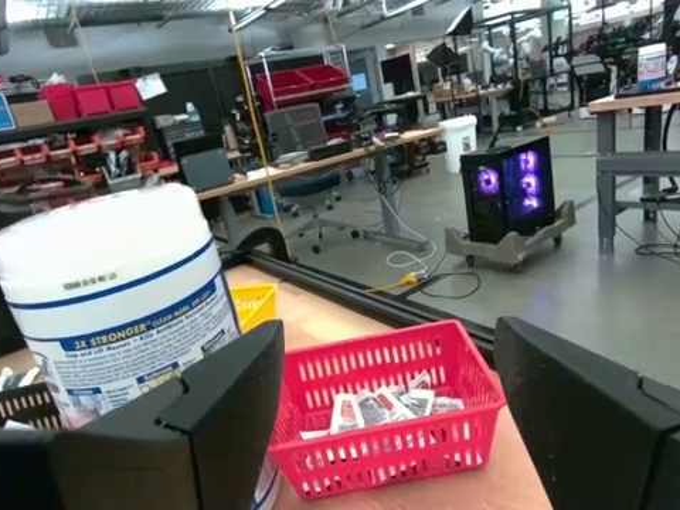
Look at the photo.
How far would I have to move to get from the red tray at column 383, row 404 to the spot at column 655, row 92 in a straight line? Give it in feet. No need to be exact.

About 6 ft.

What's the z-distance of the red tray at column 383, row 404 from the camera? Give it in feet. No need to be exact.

About 1 ft.

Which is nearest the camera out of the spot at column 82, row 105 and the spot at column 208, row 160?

The spot at column 82, row 105.

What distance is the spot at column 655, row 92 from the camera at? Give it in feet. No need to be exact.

About 5 ft.

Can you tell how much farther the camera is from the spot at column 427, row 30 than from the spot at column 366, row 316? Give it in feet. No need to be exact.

About 14 ft.

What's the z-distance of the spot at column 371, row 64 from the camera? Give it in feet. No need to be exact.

About 15 ft.

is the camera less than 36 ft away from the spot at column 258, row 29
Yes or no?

Yes.

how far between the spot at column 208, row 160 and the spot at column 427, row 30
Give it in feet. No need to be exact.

About 12 ft.

